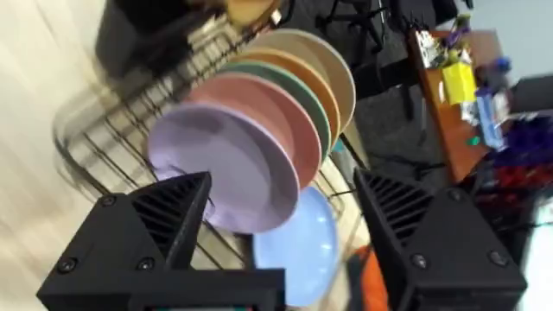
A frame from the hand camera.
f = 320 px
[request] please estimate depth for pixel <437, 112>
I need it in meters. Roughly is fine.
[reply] Roughly 1.35 meters
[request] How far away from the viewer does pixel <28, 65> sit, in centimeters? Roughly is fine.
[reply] Roughly 31 centimeters
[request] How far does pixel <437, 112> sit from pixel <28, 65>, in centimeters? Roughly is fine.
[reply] Roughly 139 centimeters
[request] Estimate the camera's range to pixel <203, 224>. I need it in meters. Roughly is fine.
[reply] Roughly 0.41 meters
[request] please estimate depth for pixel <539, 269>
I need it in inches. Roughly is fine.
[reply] Roughly 64 inches
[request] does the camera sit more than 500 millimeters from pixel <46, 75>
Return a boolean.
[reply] False
